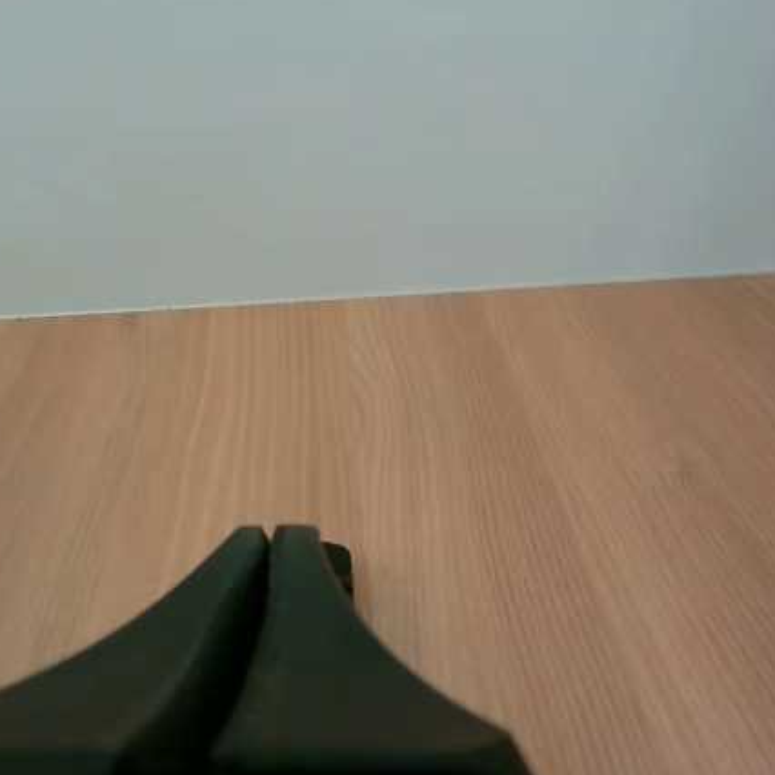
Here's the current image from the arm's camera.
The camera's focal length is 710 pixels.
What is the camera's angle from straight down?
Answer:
53°
